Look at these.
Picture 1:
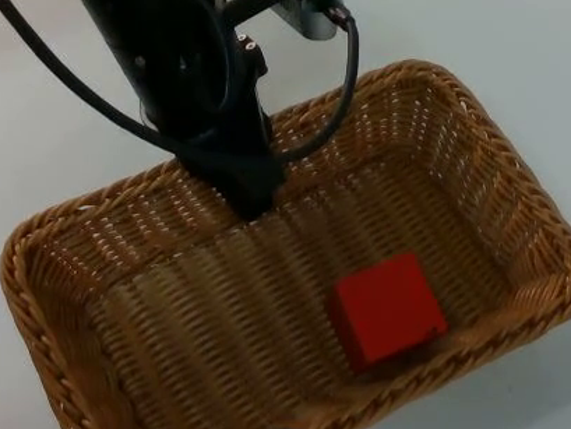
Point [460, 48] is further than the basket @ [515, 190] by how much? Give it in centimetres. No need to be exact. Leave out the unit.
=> 13
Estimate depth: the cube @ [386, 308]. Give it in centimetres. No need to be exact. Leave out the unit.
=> 46
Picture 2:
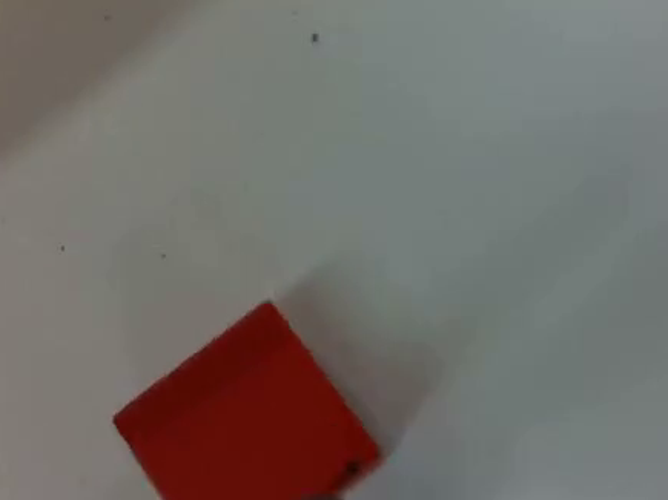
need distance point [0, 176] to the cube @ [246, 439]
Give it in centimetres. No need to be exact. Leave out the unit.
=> 14
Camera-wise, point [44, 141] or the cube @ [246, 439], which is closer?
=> cube @ [246, 439]
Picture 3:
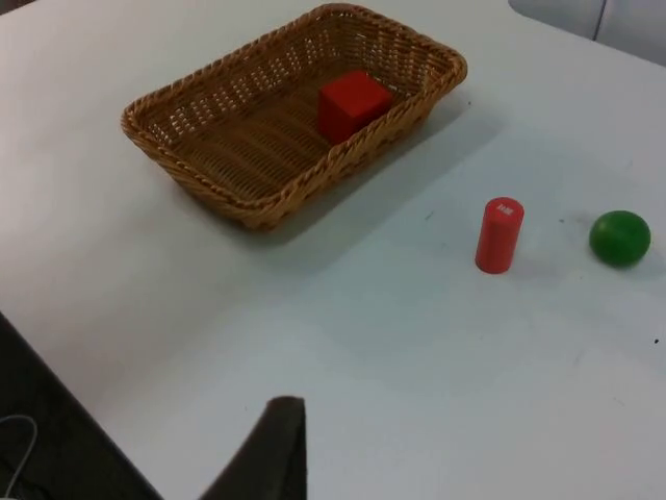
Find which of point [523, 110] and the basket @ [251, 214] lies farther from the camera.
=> point [523, 110]
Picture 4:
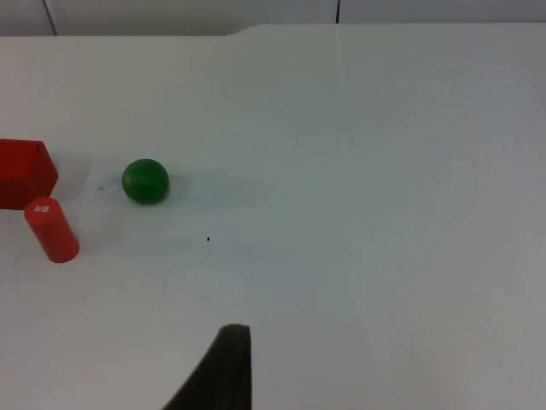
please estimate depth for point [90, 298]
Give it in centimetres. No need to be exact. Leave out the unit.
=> 45
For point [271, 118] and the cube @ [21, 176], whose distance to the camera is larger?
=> point [271, 118]
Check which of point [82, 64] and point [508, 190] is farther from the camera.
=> point [82, 64]
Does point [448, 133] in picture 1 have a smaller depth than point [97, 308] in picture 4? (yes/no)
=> no
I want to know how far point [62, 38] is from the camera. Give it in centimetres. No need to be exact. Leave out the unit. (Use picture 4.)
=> 72
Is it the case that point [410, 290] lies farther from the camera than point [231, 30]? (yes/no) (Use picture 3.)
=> no
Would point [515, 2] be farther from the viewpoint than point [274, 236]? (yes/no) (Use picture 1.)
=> yes
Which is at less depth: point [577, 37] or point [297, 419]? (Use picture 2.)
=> point [297, 419]
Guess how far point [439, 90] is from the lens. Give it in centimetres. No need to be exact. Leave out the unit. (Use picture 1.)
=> 54
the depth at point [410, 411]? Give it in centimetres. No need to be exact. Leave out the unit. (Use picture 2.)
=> 28
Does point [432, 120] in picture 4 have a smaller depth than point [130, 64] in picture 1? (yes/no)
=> no
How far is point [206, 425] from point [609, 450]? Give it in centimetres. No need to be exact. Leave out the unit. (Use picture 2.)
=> 12
